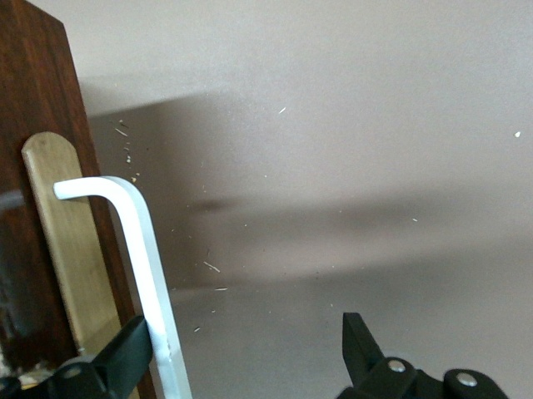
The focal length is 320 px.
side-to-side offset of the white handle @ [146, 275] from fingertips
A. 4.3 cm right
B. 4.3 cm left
B.
